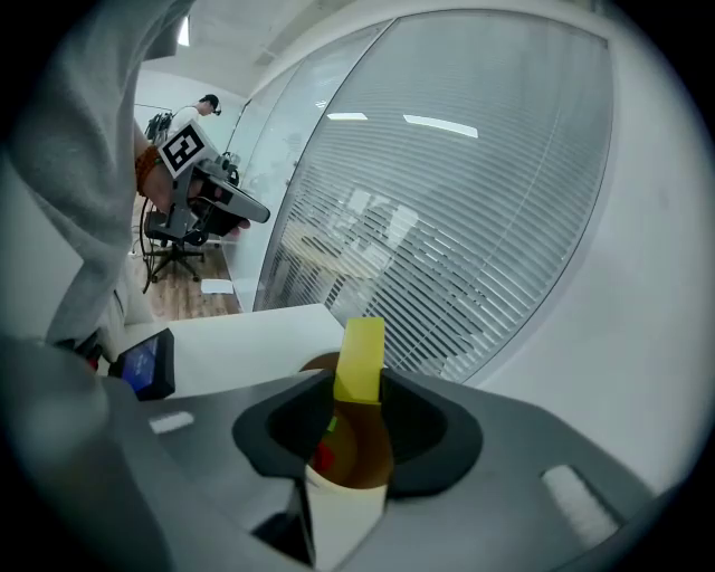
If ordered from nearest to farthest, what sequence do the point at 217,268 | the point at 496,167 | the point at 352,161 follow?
the point at 496,167
the point at 352,161
the point at 217,268

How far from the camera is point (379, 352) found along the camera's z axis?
126 millimetres

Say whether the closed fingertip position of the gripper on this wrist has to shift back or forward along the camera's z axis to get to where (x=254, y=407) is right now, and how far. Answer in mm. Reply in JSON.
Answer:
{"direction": "back", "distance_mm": 50}

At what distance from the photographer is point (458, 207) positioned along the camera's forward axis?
404 millimetres

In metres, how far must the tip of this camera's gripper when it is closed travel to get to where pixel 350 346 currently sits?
0.024

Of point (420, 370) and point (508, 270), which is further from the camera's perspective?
point (420, 370)

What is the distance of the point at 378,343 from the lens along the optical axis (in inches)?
5.12

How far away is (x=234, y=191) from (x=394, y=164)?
498mm

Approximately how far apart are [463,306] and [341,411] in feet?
1.305

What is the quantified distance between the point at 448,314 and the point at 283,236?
2.853ft

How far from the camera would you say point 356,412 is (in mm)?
266

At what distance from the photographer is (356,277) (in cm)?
60.2

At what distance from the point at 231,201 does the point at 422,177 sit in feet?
1.633

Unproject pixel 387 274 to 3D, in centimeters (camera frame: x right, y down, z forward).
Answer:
(9.2, -3.8, 54.1)

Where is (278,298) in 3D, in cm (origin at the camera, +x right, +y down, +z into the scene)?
(-47.0, 7.6, 94.0)

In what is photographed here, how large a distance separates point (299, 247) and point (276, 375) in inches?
24.13

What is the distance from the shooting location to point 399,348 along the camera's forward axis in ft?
1.686

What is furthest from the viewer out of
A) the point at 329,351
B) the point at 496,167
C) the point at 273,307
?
the point at 273,307

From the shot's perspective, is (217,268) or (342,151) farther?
(217,268)

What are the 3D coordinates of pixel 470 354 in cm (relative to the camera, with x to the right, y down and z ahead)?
(31.5, 19.3, 40.4)

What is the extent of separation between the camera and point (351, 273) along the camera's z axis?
2.018 ft

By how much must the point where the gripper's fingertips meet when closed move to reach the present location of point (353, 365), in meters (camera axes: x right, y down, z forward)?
(0.003, 0.008, 0.015)

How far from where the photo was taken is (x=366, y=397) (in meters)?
0.109

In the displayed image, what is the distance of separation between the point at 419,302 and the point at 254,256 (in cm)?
111.8

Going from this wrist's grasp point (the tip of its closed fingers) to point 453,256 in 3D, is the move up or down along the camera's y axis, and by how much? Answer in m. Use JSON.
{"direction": "up", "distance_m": 0.135}

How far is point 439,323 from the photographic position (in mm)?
451

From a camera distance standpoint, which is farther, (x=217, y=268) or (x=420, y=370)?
(x=217, y=268)
